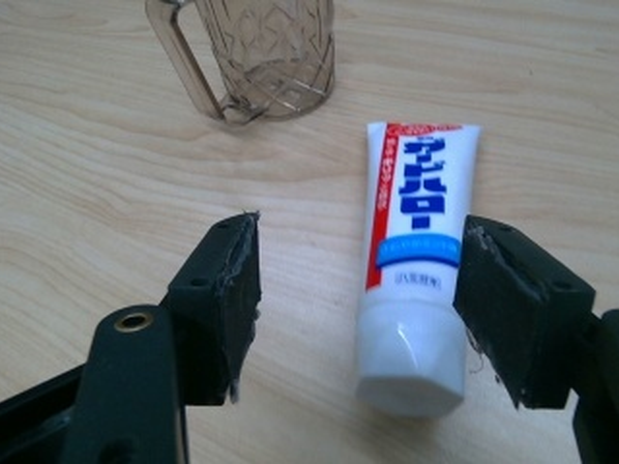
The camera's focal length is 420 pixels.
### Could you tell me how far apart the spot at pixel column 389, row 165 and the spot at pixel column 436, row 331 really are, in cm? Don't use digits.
Nine centimetres

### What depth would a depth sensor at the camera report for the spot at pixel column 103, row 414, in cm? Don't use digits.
Five centimetres

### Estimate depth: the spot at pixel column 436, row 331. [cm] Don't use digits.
Thirteen centimetres

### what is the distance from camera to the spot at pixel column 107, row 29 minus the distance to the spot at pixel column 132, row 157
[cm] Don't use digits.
Eleven centimetres

